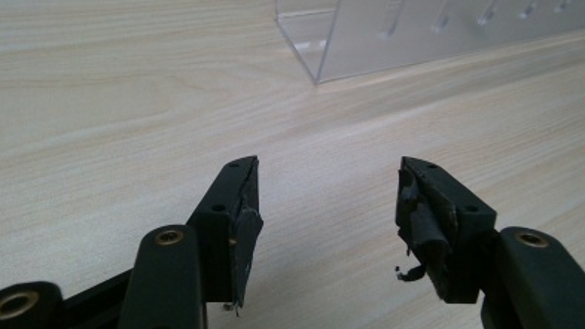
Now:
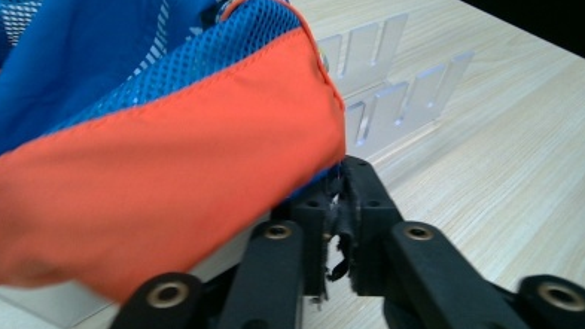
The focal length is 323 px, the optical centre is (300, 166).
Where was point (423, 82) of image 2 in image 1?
out of view
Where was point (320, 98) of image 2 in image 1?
out of view
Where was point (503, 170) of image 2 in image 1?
out of view
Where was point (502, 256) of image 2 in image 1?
out of view
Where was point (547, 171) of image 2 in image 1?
out of view
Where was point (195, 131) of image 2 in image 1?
out of view
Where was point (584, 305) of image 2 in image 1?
on the gripper
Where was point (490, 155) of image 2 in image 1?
out of view
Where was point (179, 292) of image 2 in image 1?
on the gripper
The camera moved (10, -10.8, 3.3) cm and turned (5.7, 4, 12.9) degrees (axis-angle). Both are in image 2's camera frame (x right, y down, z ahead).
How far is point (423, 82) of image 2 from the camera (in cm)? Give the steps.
Match in image 1: out of view, so can't triangulate
Estimated depth ≈ 22.4 cm
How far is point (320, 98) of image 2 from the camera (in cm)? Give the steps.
Match in image 1: out of view, so can't triangulate
Estimated depth ≈ 9.0 cm
